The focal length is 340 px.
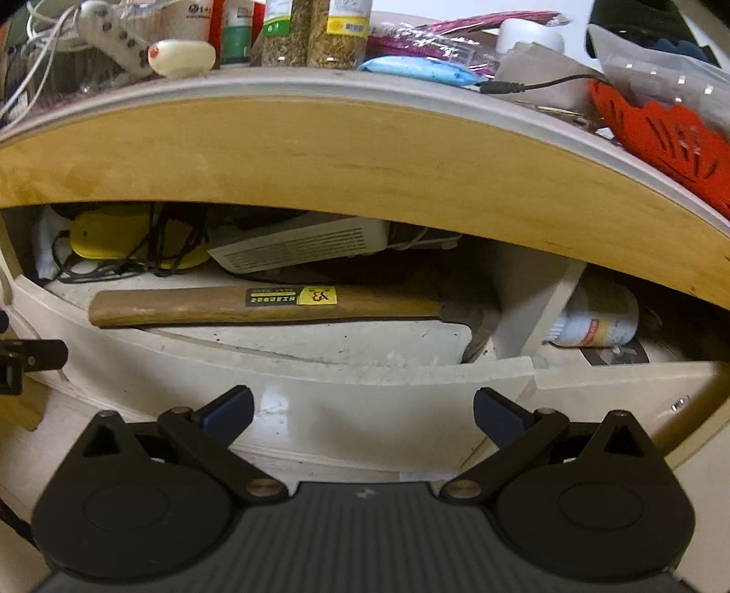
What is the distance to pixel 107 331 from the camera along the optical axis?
8.32 inches

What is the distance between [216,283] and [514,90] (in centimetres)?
30.6

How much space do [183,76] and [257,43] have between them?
23.5 centimetres

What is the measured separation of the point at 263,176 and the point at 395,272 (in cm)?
16.0

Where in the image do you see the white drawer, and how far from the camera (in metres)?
(365, 378), 0.217 metres

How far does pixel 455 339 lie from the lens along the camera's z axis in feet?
0.836

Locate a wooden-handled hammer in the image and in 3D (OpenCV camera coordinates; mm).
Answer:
(256, 303), at (-73, -3, 227)

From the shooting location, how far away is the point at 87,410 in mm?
339

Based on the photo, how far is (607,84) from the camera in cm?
16.5

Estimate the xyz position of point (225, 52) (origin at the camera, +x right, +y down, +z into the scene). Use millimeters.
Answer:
(-163, -305, 296)

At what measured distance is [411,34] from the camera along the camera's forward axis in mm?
291

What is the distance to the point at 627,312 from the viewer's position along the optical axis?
0.227 m

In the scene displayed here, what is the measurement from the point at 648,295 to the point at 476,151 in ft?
1.154

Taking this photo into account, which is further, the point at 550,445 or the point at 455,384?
the point at 455,384

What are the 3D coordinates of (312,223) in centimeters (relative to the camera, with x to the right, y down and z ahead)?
(-3.4, -5.8, 22.9)

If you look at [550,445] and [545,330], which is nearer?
[550,445]

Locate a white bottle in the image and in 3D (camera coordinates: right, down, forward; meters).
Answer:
(598, 319), at (0.189, 0.009, 0.225)

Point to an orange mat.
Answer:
[661,136]

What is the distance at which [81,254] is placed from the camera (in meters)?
0.233

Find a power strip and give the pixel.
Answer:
(114, 36)

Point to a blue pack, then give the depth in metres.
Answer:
(420, 70), 0.254 metres

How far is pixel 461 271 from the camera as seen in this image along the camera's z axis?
280 millimetres
